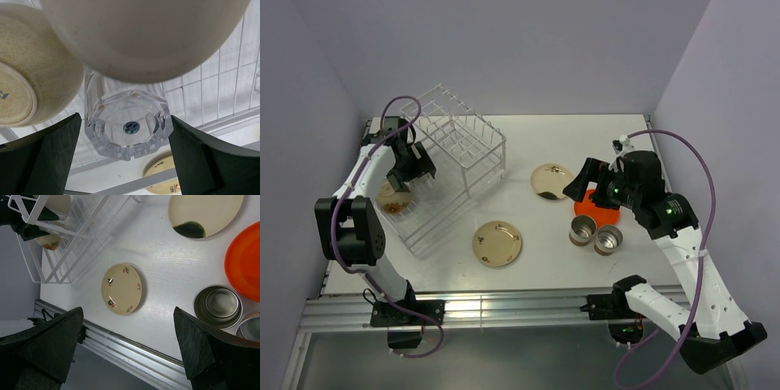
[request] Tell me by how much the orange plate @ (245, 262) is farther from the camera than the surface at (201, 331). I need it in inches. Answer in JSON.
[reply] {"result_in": 8.5}
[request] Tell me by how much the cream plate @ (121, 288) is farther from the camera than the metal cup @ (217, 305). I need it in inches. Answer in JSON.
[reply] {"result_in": 5.6}
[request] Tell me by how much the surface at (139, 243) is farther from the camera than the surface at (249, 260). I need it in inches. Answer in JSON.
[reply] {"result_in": 5.7}
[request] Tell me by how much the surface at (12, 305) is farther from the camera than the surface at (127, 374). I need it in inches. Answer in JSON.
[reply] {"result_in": 9.5}
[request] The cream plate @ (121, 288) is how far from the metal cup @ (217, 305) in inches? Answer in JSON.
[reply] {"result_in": 10.3}
